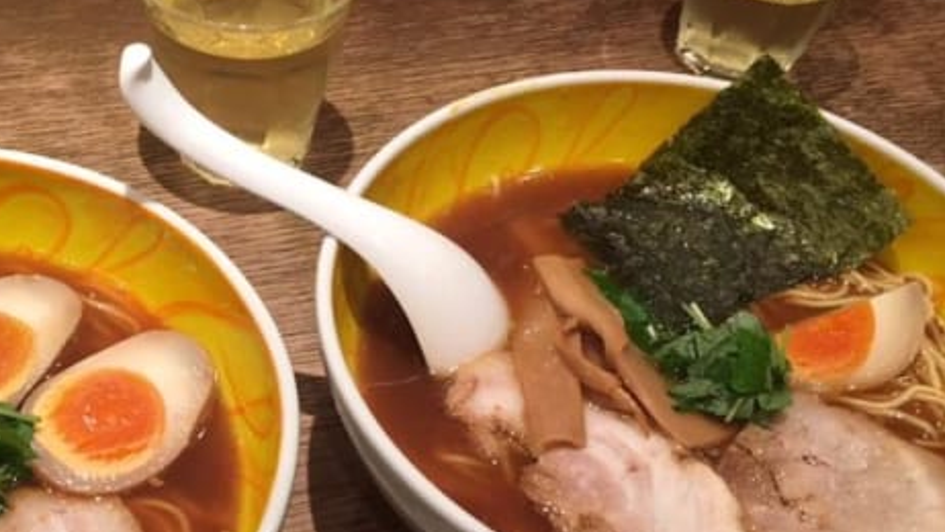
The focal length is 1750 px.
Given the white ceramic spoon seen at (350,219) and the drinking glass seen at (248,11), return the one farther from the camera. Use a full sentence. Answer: As for the white ceramic spoon seen at (350,219) and the drinking glass seen at (248,11), the farther away is the drinking glass.
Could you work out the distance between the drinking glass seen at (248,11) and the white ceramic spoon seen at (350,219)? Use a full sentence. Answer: The 3D distance between the drinking glass seen at (248,11) and the white ceramic spoon seen at (350,219) comes to 14 cm.
